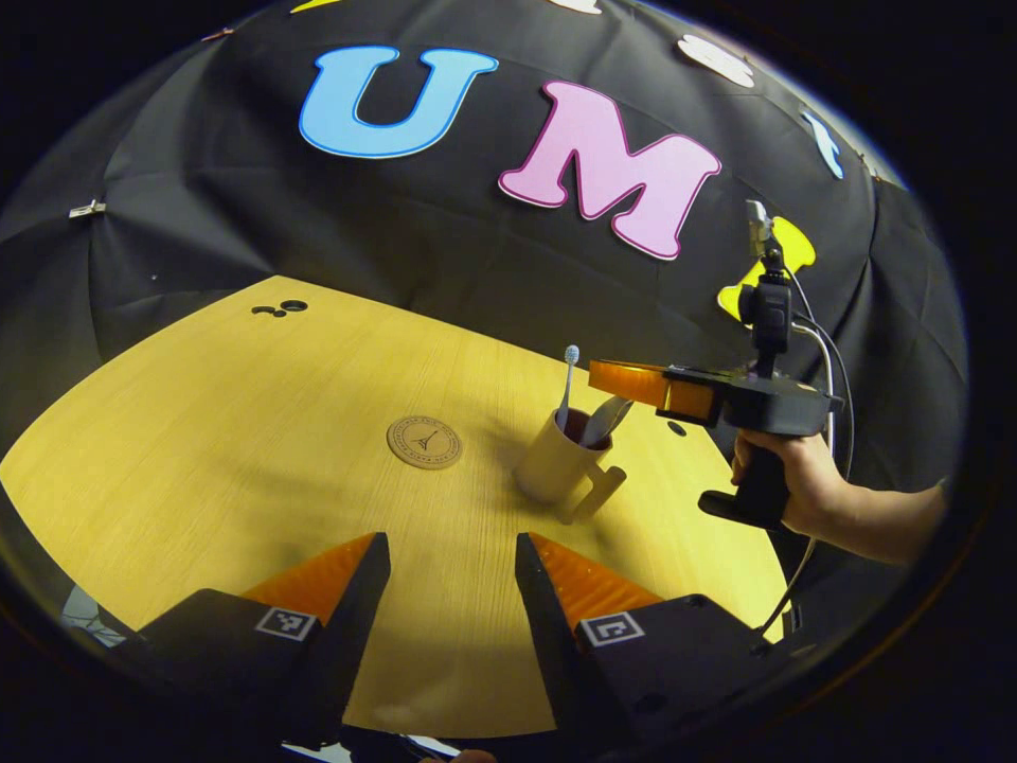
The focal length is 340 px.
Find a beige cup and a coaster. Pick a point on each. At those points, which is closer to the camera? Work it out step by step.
Beige cup: at (557, 462), depth ~ 32.8 cm
Coaster: at (421, 438), depth ~ 38.8 cm
Comparison: 32.8 < 38.8
Answer: beige cup
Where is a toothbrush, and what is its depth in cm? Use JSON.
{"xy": [561, 417], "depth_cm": 34.8}
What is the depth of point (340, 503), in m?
0.28
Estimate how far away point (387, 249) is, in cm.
58.7
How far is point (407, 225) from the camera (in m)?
0.54
